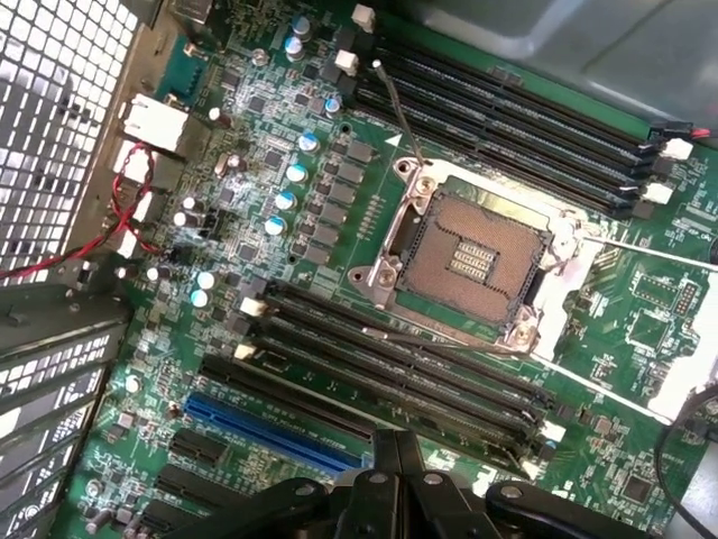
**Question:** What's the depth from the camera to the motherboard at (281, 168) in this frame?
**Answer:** About 21 cm

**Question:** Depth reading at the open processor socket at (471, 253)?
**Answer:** About 21 cm

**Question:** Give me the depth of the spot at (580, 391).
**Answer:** About 21 cm

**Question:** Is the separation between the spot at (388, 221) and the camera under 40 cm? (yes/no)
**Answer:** Yes

